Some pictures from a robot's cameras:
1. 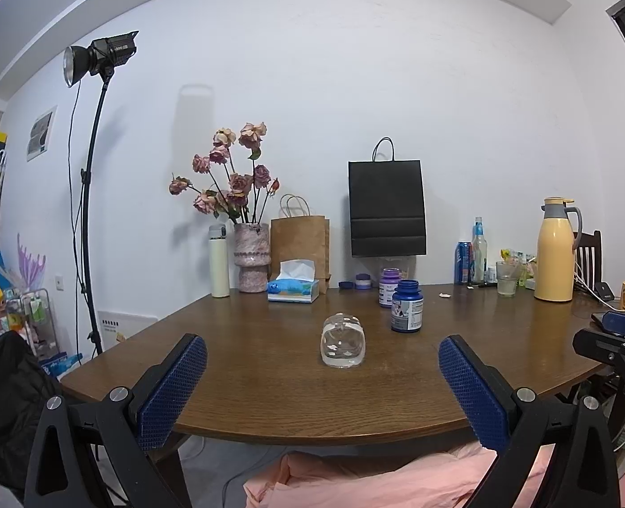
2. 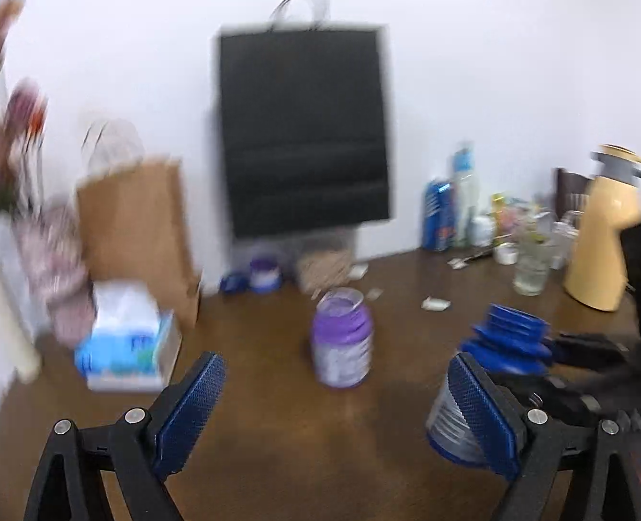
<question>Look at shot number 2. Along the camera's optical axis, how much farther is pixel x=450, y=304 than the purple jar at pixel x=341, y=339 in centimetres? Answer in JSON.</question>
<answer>{"estimate_cm": 16.7}</answer>
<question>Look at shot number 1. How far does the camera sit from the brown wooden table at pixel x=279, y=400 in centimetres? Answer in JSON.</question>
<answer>{"estimate_cm": 29.1}</answer>
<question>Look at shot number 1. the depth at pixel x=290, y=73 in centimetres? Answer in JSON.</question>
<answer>{"estimate_cm": 97.7}</answer>
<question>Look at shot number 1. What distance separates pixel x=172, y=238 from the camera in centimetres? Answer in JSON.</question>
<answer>{"estimate_cm": 104.1}</answer>
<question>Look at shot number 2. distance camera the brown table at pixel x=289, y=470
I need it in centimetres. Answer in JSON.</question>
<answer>{"estimate_cm": 21.2}</answer>
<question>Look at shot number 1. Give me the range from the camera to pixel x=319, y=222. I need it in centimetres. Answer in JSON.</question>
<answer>{"estimate_cm": 94.3}</answer>
